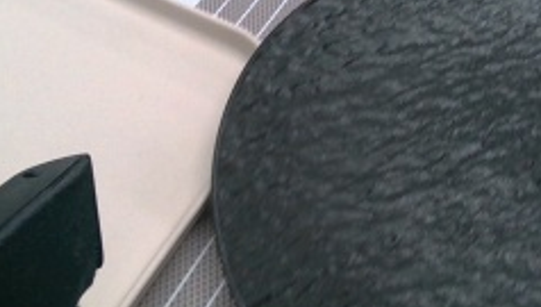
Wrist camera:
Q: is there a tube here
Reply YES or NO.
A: NO
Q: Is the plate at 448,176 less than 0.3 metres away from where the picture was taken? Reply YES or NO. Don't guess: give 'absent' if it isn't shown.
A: YES
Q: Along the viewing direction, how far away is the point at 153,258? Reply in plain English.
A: Looks like 0.176 metres.
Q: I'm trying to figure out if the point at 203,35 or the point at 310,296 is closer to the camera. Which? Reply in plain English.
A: The point at 310,296 is closer to the camera.
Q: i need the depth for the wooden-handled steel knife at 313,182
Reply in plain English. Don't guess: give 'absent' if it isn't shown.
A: absent
